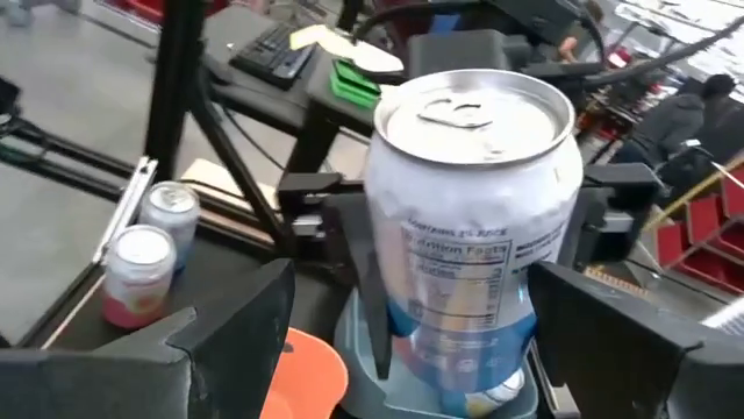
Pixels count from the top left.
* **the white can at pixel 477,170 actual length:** 11.6 centimeters.
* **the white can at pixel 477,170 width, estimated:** 5.5 centimeters.
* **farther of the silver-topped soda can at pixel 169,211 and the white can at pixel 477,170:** The silver-topped soda can.
